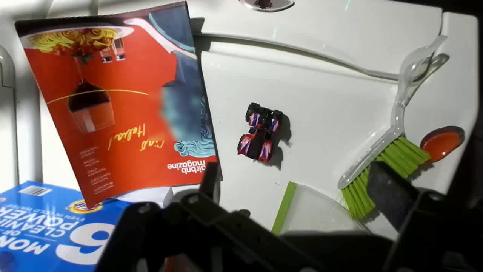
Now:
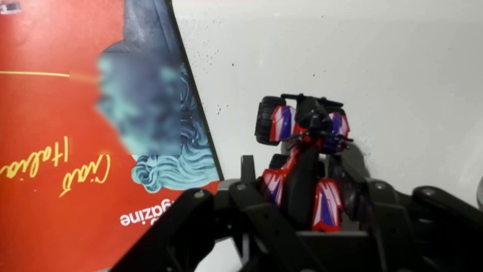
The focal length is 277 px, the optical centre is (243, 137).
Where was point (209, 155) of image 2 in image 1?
[212, 142]
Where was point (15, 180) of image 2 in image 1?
[120, 141]
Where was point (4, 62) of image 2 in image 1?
[117, 84]
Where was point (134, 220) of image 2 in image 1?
[173, 167]
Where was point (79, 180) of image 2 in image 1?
[149, 144]
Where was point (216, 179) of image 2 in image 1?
[214, 154]
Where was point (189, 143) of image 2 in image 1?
[203, 135]
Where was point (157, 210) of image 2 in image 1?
[184, 164]
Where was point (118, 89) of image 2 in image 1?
[170, 104]
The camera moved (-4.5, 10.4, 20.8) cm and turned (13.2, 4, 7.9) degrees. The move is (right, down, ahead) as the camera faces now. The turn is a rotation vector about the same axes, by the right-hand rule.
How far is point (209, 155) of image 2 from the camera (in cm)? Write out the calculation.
In image 1: (212, 142)
Lens distortion: small
Corrected for the turn = (212, 142) rotated by (-13.2, -4, -7.9) degrees = (196, 213)
Disparity in y = 213 − 155 = 58 px
Pixels from centre = 213 − 137 = 76 px
Depth = (focal length × move down − pixels from centre × move ahead) ÷ disparity = (277 × 10.4 − 76 × 20.8) ÷ 58 = (2880.8 − 1580.8) ÷ 58 = 1300 ÷ 58 = 22.4 cm
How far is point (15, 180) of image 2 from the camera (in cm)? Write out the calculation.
In image 1: (120, 141)
Lens distortion: small
Corrected for the turn = (120, 141) rotated by (-13.2, -4, -7.9) degrees = (97, 227)
Disparity in x = 97 − 15 = 82 px
Pixels from centre = 97 − 243 = -146 px
Depth = (focal length × move right − pixels from centre × move ahead) ÷ disparity = (277 × (-4.5) − (-146) × 20.8) ÷ 82 = (-1246.5 − (-3036.8)) ÷ 82 = 1790.3 ÷ 82 = 21.8 cm
